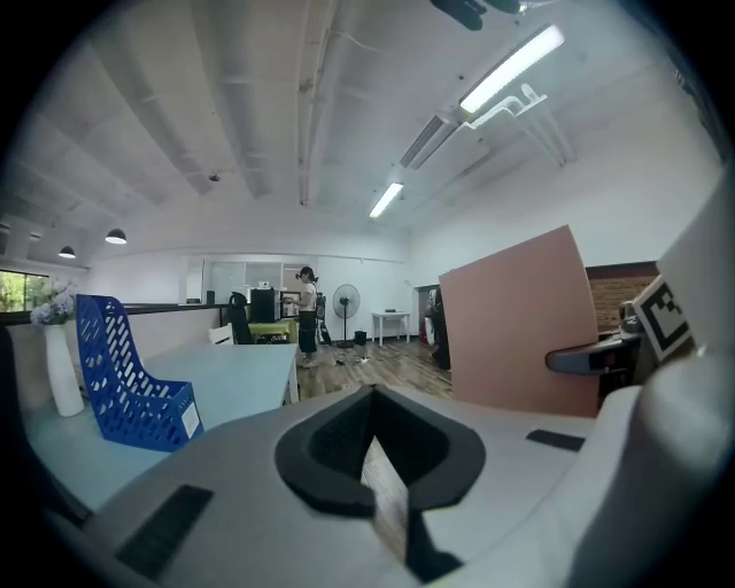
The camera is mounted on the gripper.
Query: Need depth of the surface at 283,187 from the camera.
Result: Roughly 317 cm.
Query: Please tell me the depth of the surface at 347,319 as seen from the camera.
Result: Roughly 405 cm.
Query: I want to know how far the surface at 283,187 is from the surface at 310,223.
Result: Roughly 102 cm.
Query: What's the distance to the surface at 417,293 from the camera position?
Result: Roughly 464 cm.
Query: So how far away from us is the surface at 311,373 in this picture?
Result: Roughly 228 cm.
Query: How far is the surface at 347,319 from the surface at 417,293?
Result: Roughly 203 cm.
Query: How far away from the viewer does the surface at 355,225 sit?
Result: Roughly 418 cm.
